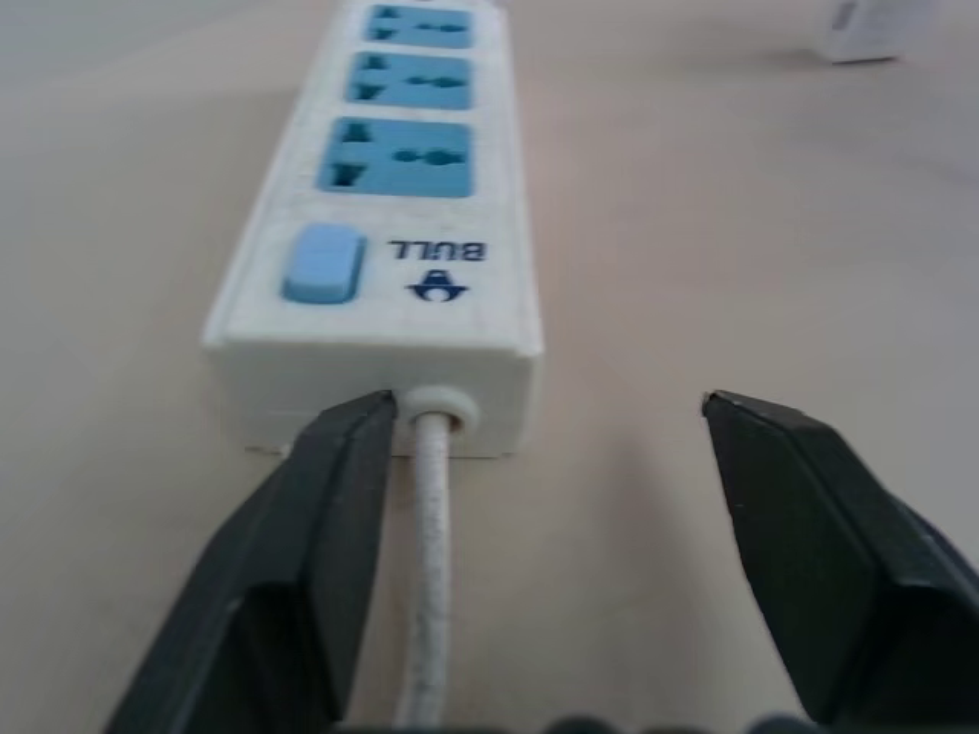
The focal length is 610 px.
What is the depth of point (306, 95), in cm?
15.2
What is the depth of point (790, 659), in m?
0.07
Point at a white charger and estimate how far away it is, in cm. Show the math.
Position in the image: (865, 29)
Endpoints: (825, 31), (923, 31)
Apparent size = 923 − 825 = 98 px
Real size ≈ 4.4 cm
Depth = focal length × real size / apparent size = 610 × 4.4 / 98 = 27.4 cm
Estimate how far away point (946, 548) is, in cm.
6.2
